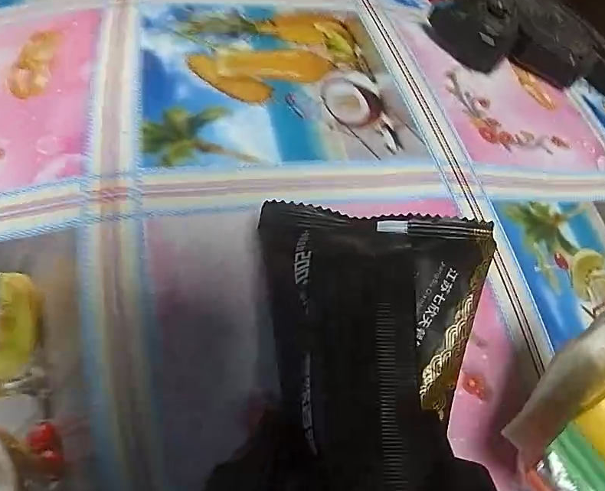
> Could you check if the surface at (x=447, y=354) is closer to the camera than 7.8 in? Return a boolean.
True
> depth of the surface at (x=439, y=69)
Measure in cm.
25.8 cm.
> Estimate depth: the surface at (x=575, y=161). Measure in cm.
25.0 cm.
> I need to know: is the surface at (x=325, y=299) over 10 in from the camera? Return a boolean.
False
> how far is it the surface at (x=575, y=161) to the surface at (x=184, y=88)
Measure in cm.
22.3 cm.
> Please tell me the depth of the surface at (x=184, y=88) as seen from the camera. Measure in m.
0.200 m.
